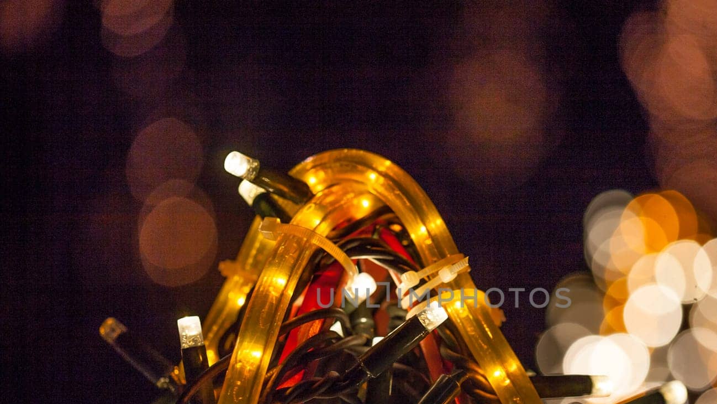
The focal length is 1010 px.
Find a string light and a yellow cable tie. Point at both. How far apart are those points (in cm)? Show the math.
String light: at (195, 364), depth ≈ 38.2 cm
Yellow cable tie: at (311, 237), depth ≈ 40.0 cm
Offset in the image plane ≈ 6.4 cm
Depth offset = 40.0 - 38.2 = 1.8 cm
Total distance = sqrt(offset in the image plane^2 + depth offset^2) = sqrt(6.4^2 + 1.8^2) = 6.6 cm
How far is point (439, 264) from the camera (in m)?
0.40
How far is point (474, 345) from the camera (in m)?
0.40
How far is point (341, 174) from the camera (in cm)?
43.8
